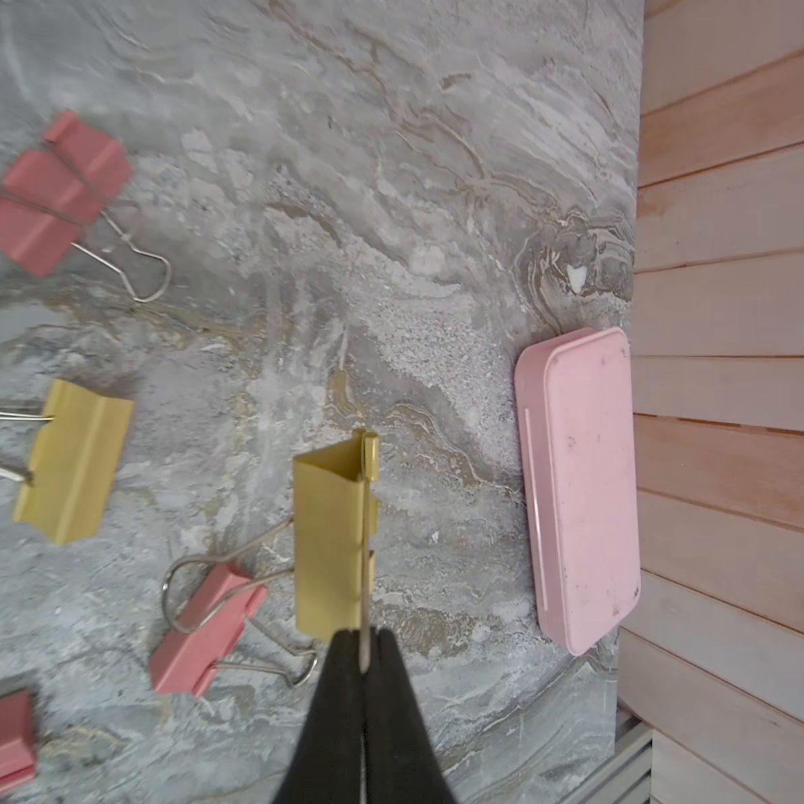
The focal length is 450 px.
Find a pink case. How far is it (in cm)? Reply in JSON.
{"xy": [581, 487], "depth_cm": 29.3}
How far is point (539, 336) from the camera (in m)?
0.30
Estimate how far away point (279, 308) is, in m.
0.21
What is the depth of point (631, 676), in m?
0.44
